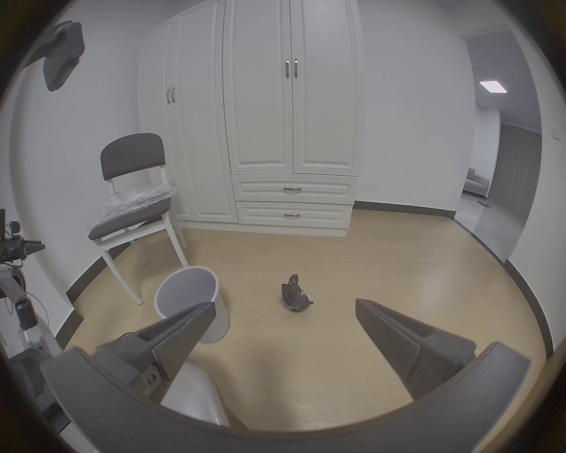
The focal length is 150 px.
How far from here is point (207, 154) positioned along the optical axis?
34.70 inches

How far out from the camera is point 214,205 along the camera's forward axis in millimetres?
1073

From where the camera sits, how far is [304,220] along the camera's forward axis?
3.412 feet

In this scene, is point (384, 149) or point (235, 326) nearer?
point (235, 326)

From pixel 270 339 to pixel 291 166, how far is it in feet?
2.866

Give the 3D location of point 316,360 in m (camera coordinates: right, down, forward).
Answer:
(0.116, 0.468, 0.424)

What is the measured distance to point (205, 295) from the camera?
1.844 feet

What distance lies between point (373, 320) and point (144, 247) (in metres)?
1.508

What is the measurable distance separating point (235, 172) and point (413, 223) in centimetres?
164.4

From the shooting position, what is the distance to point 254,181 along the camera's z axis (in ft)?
3.081

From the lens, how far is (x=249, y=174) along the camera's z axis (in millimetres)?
922

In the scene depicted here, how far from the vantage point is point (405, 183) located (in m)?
1.284

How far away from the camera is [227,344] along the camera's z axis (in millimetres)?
477

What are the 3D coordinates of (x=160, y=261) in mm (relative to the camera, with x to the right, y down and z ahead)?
(-836, 237, 858)

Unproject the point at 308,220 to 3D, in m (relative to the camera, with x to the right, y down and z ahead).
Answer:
(0.172, -0.042, 1.038)

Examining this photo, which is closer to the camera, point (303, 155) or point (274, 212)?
point (303, 155)

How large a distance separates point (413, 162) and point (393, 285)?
1278 millimetres

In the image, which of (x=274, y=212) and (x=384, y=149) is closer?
(x=274, y=212)

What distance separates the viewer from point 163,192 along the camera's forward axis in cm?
54.7

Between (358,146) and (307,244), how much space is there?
683 mm

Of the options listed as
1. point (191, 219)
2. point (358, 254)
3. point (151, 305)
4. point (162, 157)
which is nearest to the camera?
point (151, 305)

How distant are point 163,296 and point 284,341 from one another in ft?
1.523

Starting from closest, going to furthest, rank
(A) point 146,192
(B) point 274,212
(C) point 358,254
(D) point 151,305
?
(A) point 146,192 < (D) point 151,305 < (C) point 358,254 < (B) point 274,212
